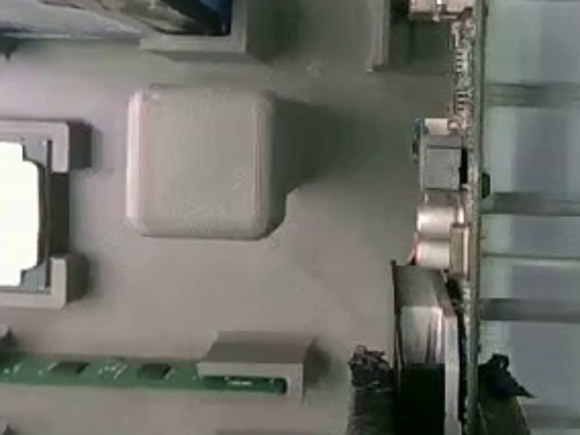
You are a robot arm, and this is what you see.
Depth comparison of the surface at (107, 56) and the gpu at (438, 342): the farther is the surface at (107, 56).
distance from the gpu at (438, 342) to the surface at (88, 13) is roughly 13.9 centimeters
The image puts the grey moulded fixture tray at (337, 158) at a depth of 29.2 centimeters.
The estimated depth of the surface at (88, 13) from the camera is 22.2 centimeters.
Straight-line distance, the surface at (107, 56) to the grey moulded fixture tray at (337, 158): 9.1 centimeters.
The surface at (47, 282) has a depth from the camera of 29.7 centimeters.
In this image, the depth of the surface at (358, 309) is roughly 29.8 centimeters.
